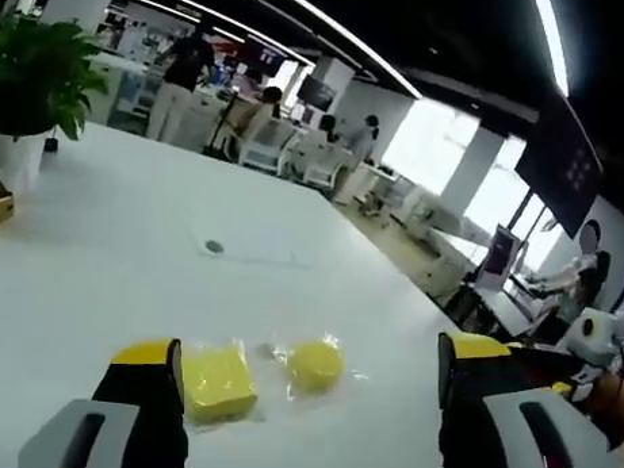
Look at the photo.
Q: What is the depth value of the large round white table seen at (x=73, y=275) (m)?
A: 0.309 m
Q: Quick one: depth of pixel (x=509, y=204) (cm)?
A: 405.2 cm
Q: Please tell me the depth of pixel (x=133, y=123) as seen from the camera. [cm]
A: 252.6 cm
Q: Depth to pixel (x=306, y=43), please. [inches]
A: 230.2 in
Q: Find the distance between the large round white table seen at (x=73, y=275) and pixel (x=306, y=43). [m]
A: 7.233 m
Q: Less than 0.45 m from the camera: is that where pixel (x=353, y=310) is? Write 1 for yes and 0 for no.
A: 0
